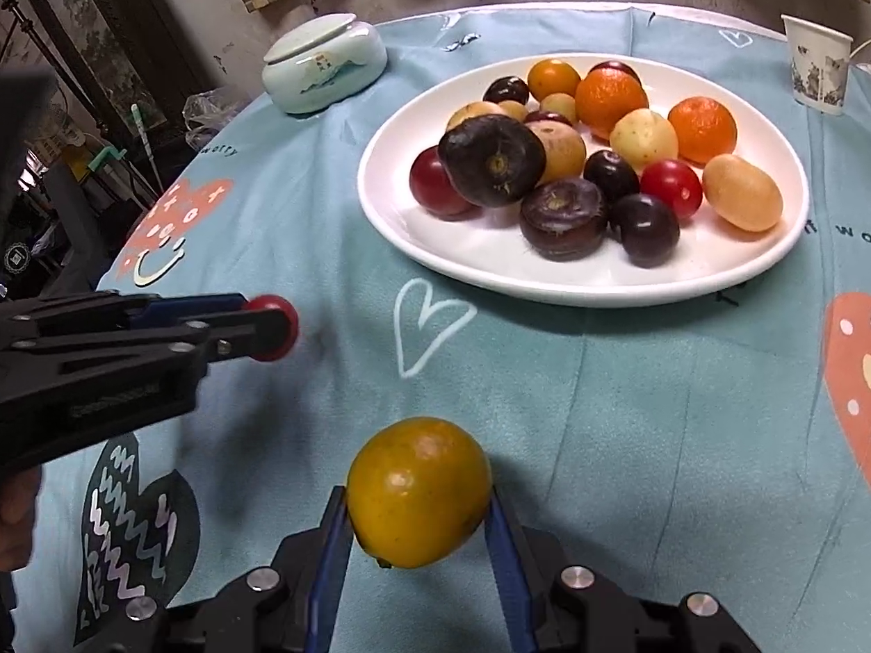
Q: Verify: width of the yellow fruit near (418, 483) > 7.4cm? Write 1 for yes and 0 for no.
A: 0
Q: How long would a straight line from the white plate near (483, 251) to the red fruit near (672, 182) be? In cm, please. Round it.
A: approx. 10cm
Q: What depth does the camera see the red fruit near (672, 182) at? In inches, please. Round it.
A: approx. 6in
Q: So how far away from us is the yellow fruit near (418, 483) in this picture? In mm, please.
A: approx. 100mm
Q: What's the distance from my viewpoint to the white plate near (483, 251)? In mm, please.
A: approx. 194mm
